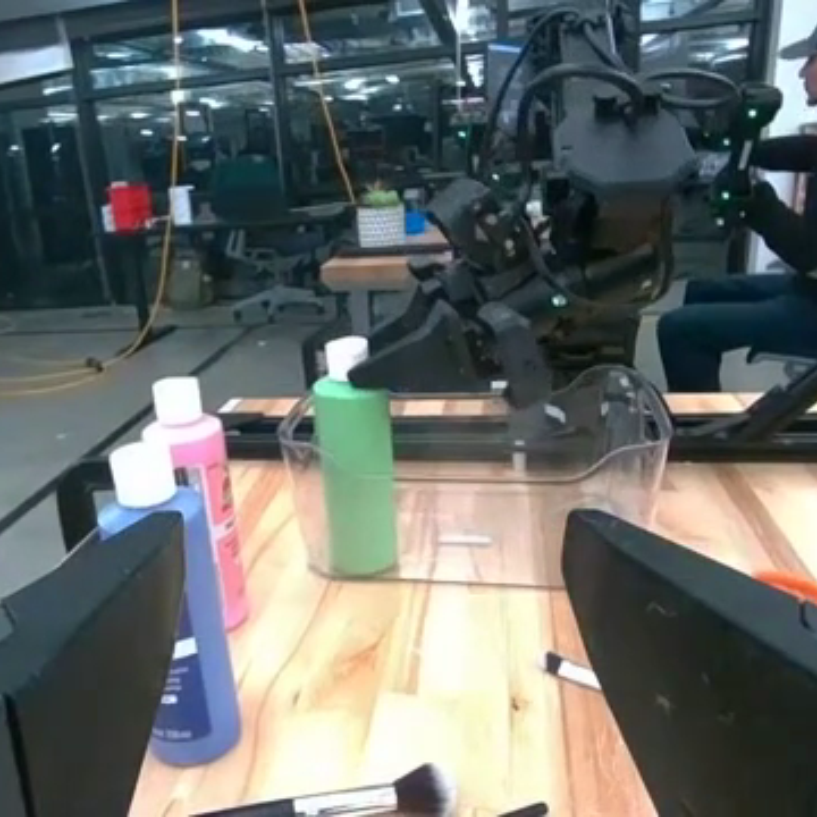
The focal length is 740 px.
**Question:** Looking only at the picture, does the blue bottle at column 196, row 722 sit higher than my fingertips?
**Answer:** No

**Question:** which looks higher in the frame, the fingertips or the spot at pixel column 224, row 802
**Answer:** The fingertips

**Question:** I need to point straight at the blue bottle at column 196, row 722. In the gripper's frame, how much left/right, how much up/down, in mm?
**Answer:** 72 mm left, 208 mm down

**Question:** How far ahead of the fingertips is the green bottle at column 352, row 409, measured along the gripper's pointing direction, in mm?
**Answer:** Roughly 345 mm

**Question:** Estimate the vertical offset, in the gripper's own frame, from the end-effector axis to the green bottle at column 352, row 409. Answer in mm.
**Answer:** 101 mm down

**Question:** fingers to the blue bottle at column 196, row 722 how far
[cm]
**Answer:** Roughly 29.0 cm

